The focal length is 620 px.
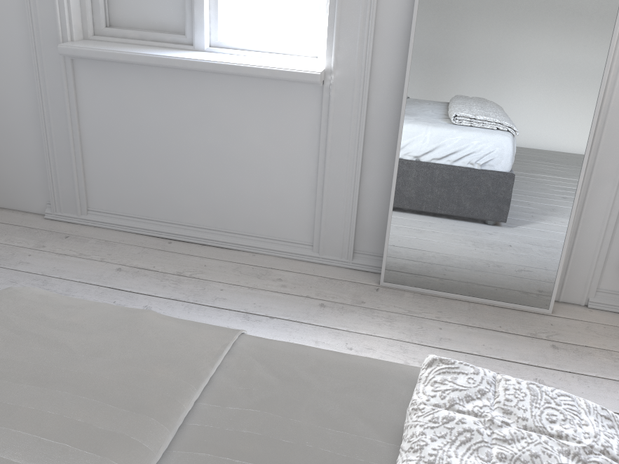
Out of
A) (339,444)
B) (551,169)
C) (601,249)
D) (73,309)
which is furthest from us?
(601,249)

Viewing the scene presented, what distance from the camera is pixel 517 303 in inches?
95.3

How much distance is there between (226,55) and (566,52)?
1.26 metres

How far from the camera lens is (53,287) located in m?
2.38

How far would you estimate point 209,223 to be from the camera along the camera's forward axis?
276 cm

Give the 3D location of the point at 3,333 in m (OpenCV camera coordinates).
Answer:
(-0.57, 0.19, 1.16)

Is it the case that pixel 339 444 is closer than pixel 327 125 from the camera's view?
Yes

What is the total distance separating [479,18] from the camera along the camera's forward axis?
2.09 m

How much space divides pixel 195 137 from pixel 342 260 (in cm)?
80

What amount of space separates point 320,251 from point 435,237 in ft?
1.69

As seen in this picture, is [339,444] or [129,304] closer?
[339,444]

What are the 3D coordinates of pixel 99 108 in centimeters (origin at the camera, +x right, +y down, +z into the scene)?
(-90, -53, 265)

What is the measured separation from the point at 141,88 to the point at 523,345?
5.89 feet

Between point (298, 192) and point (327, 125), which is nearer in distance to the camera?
point (327, 125)

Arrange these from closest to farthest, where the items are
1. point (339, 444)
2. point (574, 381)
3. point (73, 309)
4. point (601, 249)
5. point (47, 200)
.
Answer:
point (339, 444)
point (73, 309)
point (574, 381)
point (601, 249)
point (47, 200)

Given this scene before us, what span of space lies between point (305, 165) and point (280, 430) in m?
1.63

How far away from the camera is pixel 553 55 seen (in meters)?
2.08

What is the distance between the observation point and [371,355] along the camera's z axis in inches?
82.9

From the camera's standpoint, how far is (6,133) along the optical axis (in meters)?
2.81

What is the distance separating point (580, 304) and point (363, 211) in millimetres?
936

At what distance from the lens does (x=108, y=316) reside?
1275mm

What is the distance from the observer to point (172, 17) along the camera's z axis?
8.40 feet

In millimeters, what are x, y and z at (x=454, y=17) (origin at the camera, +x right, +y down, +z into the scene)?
(498, -737, 2111)
